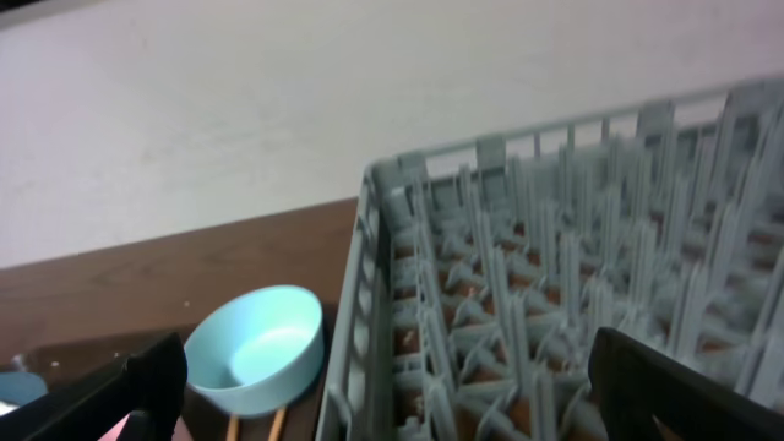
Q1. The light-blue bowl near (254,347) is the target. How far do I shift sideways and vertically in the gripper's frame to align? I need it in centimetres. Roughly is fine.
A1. Left: 13 cm / down: 19 cm.

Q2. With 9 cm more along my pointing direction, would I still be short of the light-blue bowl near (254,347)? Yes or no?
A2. Yes.

